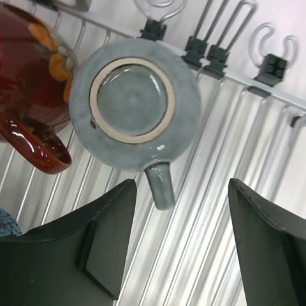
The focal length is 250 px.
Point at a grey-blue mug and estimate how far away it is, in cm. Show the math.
Pixel: (135, 105)
Endpoints: (83, 62), (186, 147)
Span in pixels = sqrt((186 - 83)^2 + (147 - 62)^2) = 134 px
True span ≈ 8.8 cm
Depth = focal length * true span / span in pixels = 250 * 8.8 / 134 = 16.4 cm
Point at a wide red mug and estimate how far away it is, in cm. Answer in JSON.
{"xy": [11, 83], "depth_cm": 15.8}
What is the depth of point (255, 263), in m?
0.094
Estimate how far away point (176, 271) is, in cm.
29.7
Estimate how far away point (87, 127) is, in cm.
15.9
